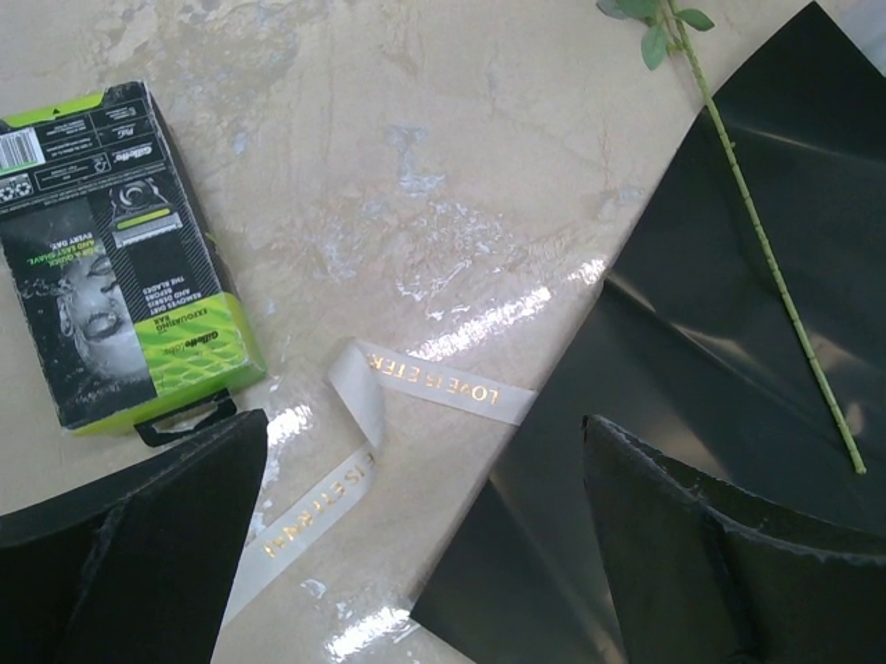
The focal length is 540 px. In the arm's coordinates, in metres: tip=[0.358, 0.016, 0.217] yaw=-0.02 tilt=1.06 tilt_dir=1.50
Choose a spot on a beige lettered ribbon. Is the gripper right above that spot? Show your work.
Beige lettered ribbon: pixel (367, 367)
Going straight down, the gripper lands at: (400, 440)
Error right in the picture ≈ -0.022 m
Error up in the picture ≈ 0.044 m
Picture right, in the arm's axes = (cos(yaw), sin(yaw)) = (cos(-0.02), sin(-0.02)) = (1.000, -0.020)
Picture up, in the arm's axes = (-sin(yaw), cos(yaw)) = (0.020, 1.000)
Move = error right · picture right + error up · picture up = -0.022 · (1.000, -0.020) + 0.044 · (0.020, 1.000) = (-0.021, 0.044) m
New position = tip + move = (0.358, 0.016) + (-0.021, 0.044) = (0.337, 0.060) m
Length of the move = √((-0.021)² + 0.044²) = 0.049 m
Lined up (within 0.02 m)? 0.049 ≥ 0.02, so no
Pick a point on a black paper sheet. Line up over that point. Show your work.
Black paper sheet: pixel (684, 353)
Going straight down, the gripper lands at: (400, 440)
Error right in the picture ≈ 0.200 m
Error up in the picture ≈ 0.062 m
Picture right, in the arm's axes = (cos(yaw), sin(yaw)) = (cos(-0.02), sin(-0.02)) = (1.000, -0.020)
Picture up, in the arm's axes = (-sin(yaw), cos(yaw)) = (0.020, 1.000)
Move = error right · picture right + error up · picture up = 0.200 · (1.000, -0.020) + 0.062 · (0.020, 1.000) = (0.201, 0.058) m
New position = tip + move = (0.358, 0.016) + (0.201, 0.058) = (0.559, 0.074) m
Length of the move = √(0.201² + 0.058²) = 0.209 m
Lined up already (within 0.02 m)? 0.209 ≥ 0.02, so no
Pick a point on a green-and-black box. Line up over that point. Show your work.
Green-and-black box: pixel (128, 296)
Going straight down, the gripper lands at: (400, 440)
Error right in the picture ≈ -0.150 m
Error up in the picture ≈ 0.073 m
Picture right, in the arm's axes = (cos(yaw), sin(yaw)) = (cos(-0.02), sin(-0.02)) = (1.000, -0.020)
Picture up, in the arm's axes = (-sin(yaw), cos(yaw)) = (0.020, 1.000)
Move = error right · picture right + error up · picture up = -0.150 · (1.000, -0.020) + 0.073 · (0.020, 1.000) = (-0.149, 0.076) m
New position = tip + move = (0.358, 0.016) + (-0.149, 0.076) = (0.209, 0.092) m
Length of the move = √((-0.149)² + 0.076²) = 0.167 m
Lined up already (within 0.02 m)? 0.167 ≥ 0.02, so no
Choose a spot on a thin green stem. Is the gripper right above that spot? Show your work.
Thin green stem: pixel (817, 372)
Going straight down, the gripper lands at: (400, 440)
Error right in the picture ≈ 0.305 m
Error up in the picture ≈ 0.050 m
Picture right, in the arm's axes = (cos(yaw), sin(yaw)) = (cos(-0.02), sin(-0.02)) = (1.000, -0.020)
Picture up, in the arm's axes = (-sin(yaw), cos(yaw)) = (0.020, 1.000)
Move = error right · picture right + error up · picture up = 0.305 · (1.000, -0.020) + 0.050 · (0.020, 1.000) = (0.306, 0.044) m
New position = tip + move = (0.358, 0.016) + (0.306, 0.044) = (0.664, 0.060) m
Length of the move = √(0.306² + 0.044²) = 0.309 m
Lined up (within 0.02 m)? 0.309 ≥ 0.02, so no
